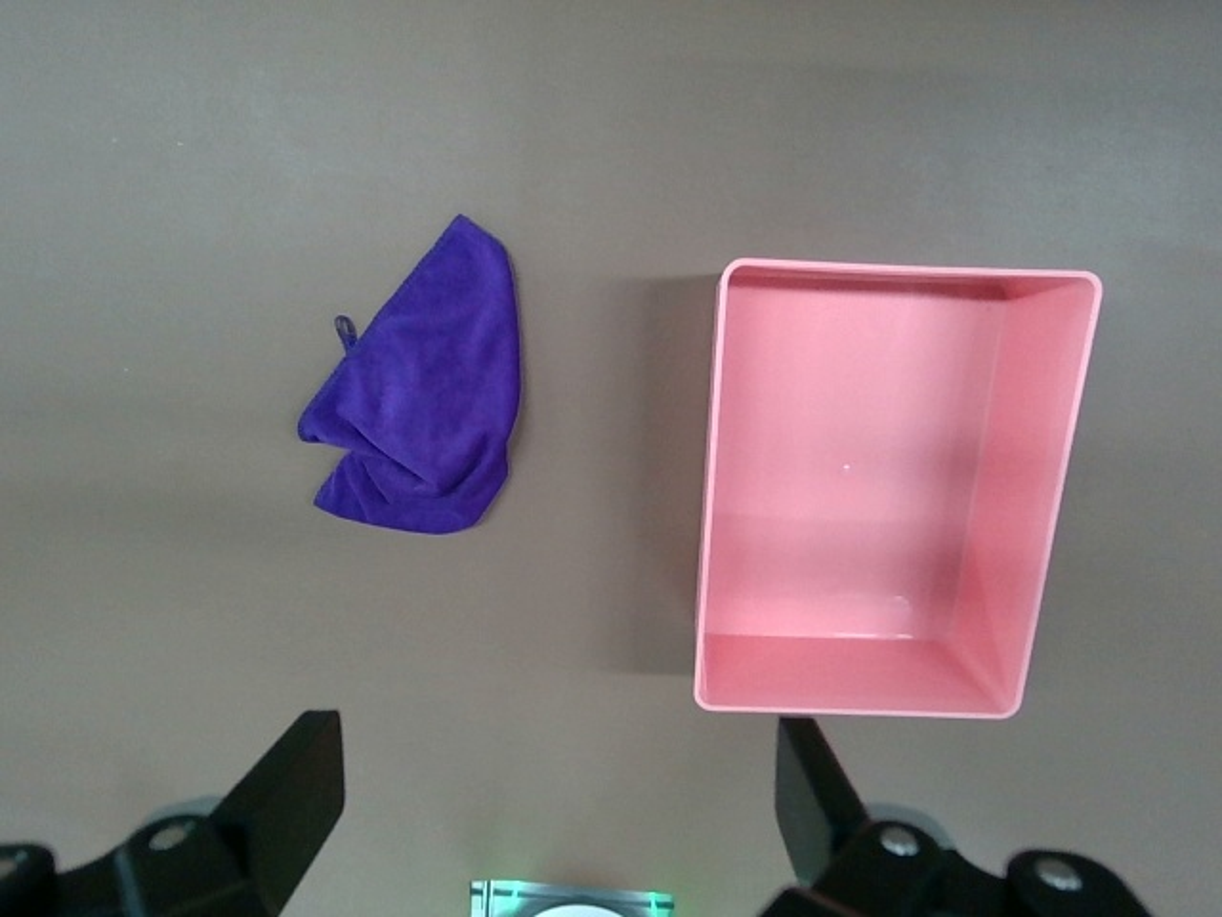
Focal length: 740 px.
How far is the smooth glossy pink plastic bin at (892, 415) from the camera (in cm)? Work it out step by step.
Real span ≈ 24.8 cm
Edges: (707, 481), (1057, 499)
Apparent span = √((1057 - 707)² + (499 - 481)²) = 350 px
Depth = focal length × real span / apparent span = 740 × 24.8 / 350 = 52.4 cm
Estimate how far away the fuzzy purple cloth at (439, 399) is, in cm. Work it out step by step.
Real span ≈ 22.9 cm
Edges: (352, 519), (515, 295)
Apparent span = √((515 - 352)² + (519 - 295)²) = 277 px
Depth = focal length × real span / apparent span = 740 × 22.9 / 277 = 61.2 cm
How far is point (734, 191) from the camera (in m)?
0.54
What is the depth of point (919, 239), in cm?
54.8
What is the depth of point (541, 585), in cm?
62.8
